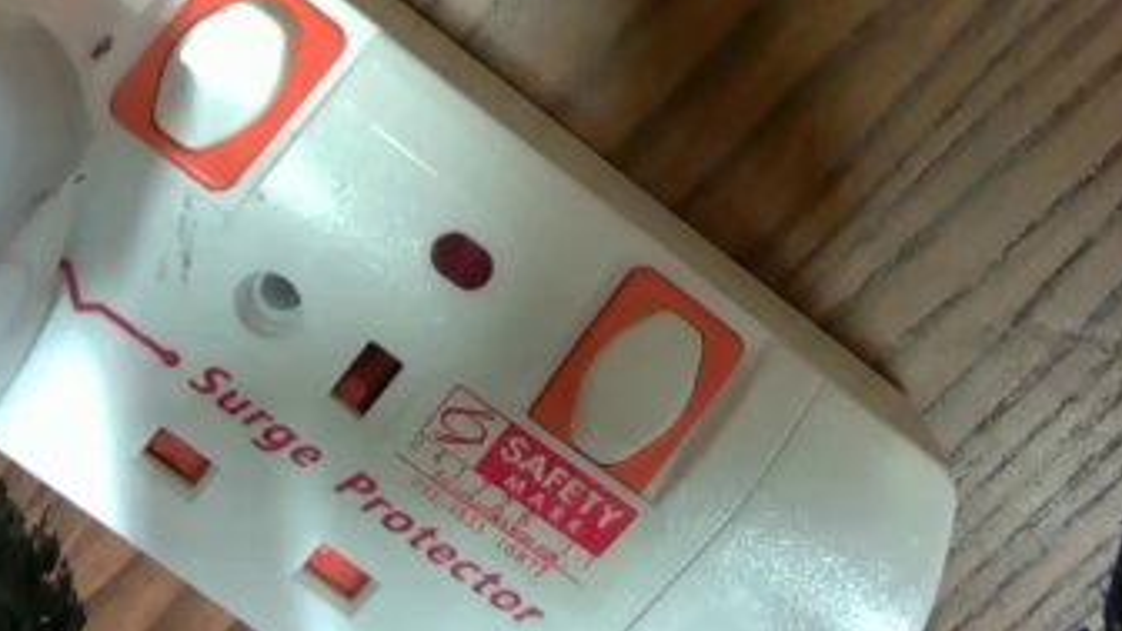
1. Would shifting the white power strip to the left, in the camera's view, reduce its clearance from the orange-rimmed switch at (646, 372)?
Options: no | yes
no
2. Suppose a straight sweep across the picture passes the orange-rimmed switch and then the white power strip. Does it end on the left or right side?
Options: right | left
left
